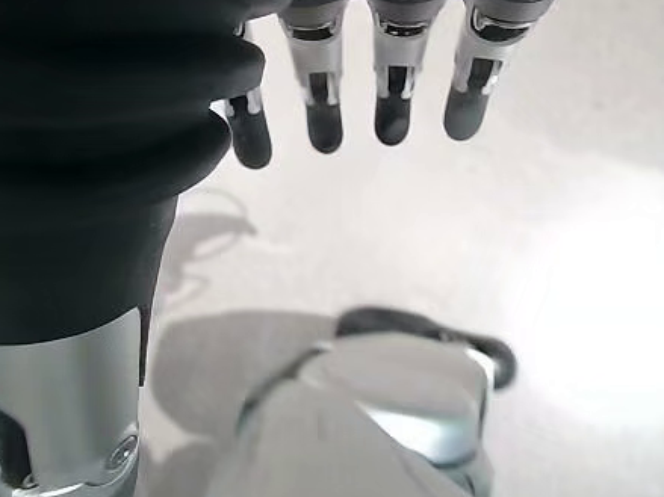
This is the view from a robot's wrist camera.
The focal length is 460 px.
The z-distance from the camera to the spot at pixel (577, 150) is 48cm.
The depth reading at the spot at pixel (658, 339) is 46cm.
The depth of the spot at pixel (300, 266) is 54cm.
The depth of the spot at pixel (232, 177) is 57cm.
